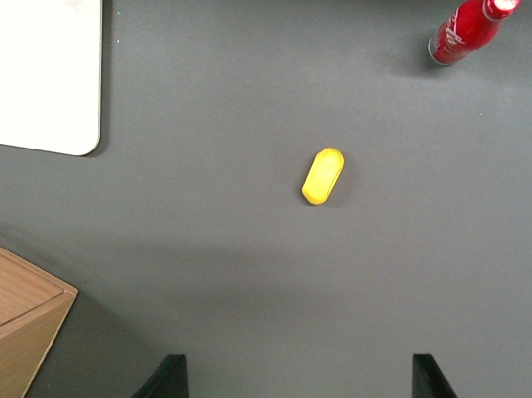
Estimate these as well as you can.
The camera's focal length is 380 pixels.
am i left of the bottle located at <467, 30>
Yes.
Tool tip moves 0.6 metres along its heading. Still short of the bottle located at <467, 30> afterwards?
No.
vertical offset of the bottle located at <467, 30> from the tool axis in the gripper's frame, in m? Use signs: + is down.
-0.236
